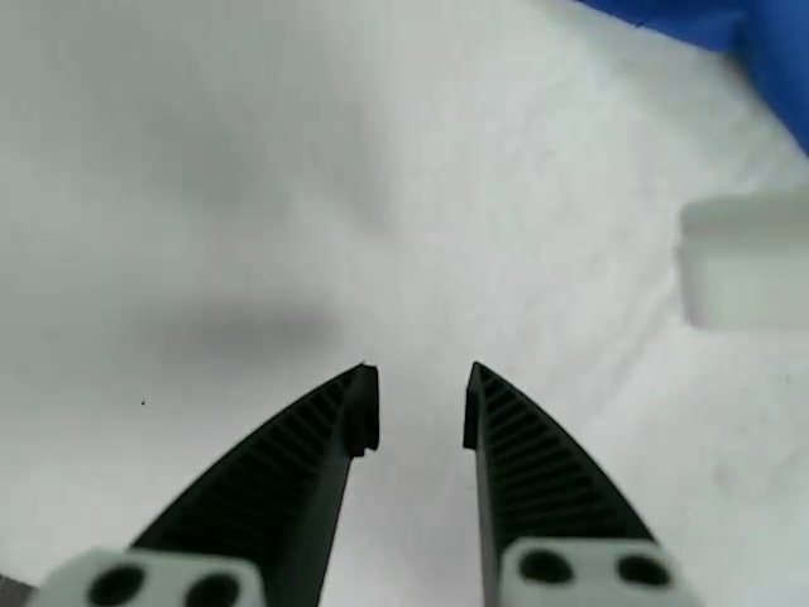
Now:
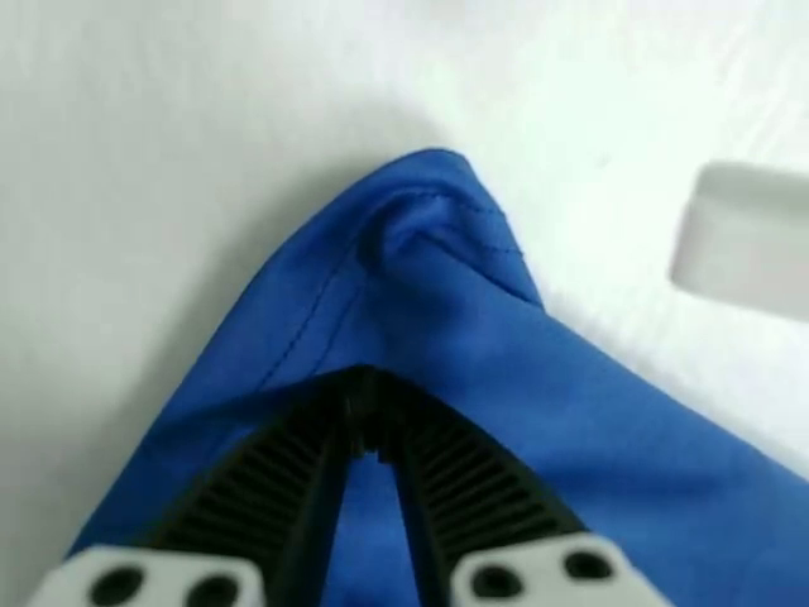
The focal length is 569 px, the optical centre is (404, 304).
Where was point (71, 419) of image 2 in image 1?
out of view
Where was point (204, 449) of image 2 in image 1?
out of view
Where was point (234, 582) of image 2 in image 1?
on the gripper
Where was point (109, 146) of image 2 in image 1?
out of view
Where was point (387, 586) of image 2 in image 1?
out of view
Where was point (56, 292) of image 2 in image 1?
out of view
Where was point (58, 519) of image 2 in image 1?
out of view
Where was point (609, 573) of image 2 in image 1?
on the gripper
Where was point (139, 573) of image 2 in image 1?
on the gripper
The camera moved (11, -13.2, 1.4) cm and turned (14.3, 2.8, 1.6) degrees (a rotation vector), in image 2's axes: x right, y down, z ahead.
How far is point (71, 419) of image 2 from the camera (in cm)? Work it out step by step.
In image 1: out of view, so can't triangulate
Depth ~ 12.2 cm
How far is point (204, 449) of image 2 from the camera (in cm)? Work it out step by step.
In image 1: out of view, so can't triangulate
Depth ~ 12.4 cm
